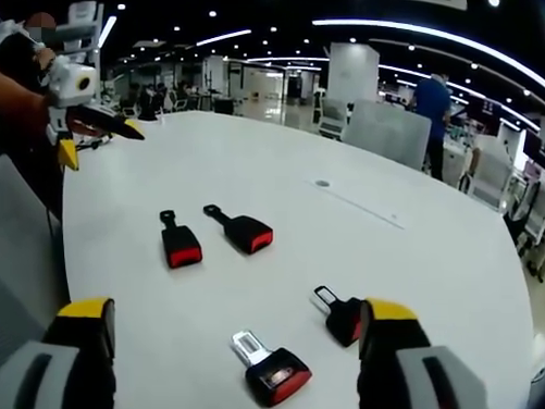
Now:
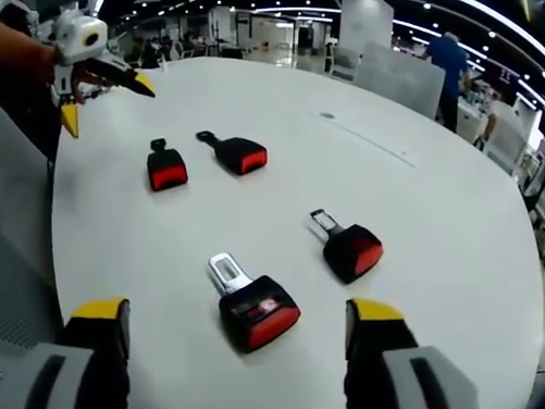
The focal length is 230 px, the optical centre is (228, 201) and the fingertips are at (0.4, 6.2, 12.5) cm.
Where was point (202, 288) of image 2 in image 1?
[229, 362]
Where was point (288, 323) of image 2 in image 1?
[303, 383]
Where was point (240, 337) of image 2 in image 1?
[265, 398]
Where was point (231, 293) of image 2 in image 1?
[254, 364]
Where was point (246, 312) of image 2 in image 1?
[269, 378]
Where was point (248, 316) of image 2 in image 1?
[270, 381]
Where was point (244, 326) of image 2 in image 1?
[268, 390]
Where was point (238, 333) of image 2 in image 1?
[263, 395]
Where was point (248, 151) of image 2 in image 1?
[257, 232]
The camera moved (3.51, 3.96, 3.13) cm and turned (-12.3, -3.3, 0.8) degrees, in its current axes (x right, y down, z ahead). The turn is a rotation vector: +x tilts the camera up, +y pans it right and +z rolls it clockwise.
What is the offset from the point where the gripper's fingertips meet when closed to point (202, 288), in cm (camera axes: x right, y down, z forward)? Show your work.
In image 1: (229, 362)
Lens distortion: noticeable, but triangulation still works here
With the camera's turn undone = (229, 362) rotated by (12.3, 3.3, -0.8) degrees = (243, 297)
Parallax in x = 243 - 202 = 41 px
Pixels from centre = 243 - 228 = 15 px
Depth = (focal length × move right - pixels from centre × move ahead) / parallax = (230 × 3.51 - 15 × 3.13) / 41 = (807.3 - 46.95) / 41 = 760.35 / 41 = 18.5 cm
Right of the camera ≈ -2.2 cm
Down from the camera ≈ 7.4 cm
From the fingertips = (right, down, depth) - fingertips = (-2.2, 7.4, 18.5) - (0.4, 6.2, 12.5) = (-2.6, 1.2, 6.0) cm
Between the fingers? no
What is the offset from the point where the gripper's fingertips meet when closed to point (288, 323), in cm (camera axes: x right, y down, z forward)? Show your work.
In image 1: (303, 383)
Lens distortion: too large to triangulate
Depth by eye ≈ 14.4 cm
Right of the camera ≈ 4.3 cm
Down from the camera ≈ 8.7 cm
From the fingertips = (right, down, depth) - fingertips = (4.3, 8.7, 14.4) - (0.4, 6.2, 12.5) = (3.9, 2.5, 1.9) cm
Between the fingers? no
